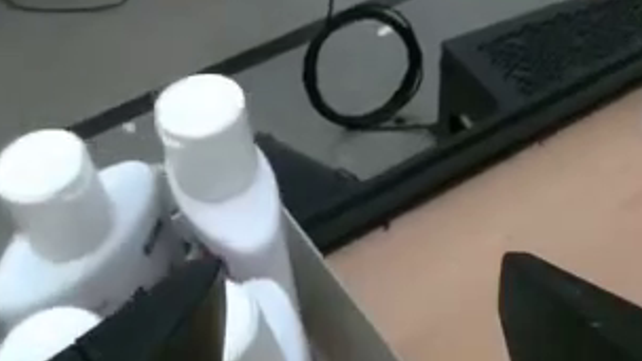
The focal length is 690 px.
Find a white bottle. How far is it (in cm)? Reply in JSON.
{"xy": [220, 178], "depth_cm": 20.5}
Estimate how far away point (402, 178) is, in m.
0.39
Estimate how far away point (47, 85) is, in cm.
183.9
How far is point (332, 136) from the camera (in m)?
1.58
